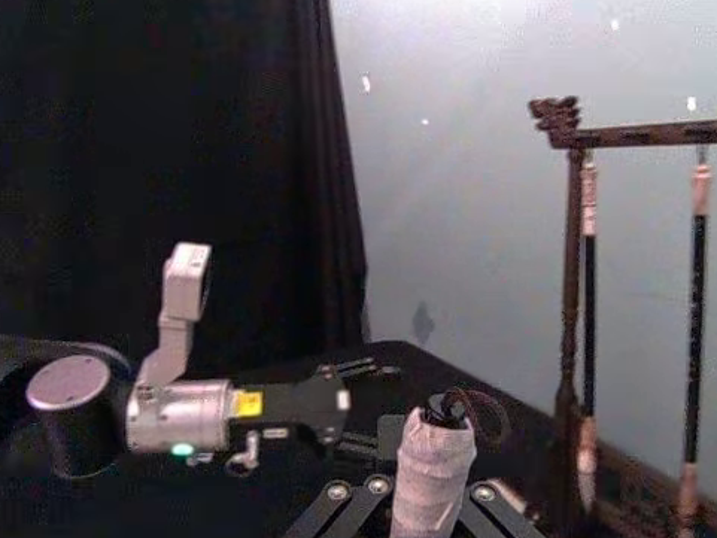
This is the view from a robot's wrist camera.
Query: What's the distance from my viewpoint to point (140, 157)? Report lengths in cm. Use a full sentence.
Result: The camera is separated from point (140, 157) by 97.2 centimetres.
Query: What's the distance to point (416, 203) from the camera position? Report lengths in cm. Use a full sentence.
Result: The distance between the lens and point (416, 203) is 93.5 centimetres.
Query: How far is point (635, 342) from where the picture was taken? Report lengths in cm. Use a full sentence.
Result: Looking through the camera, point (635, 342) is about 59.2 centimetres away.
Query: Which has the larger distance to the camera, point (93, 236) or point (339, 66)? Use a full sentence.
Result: Ranking point (93, 236) and point (339, 66) by depth, the farther comes out as point (339, 66).
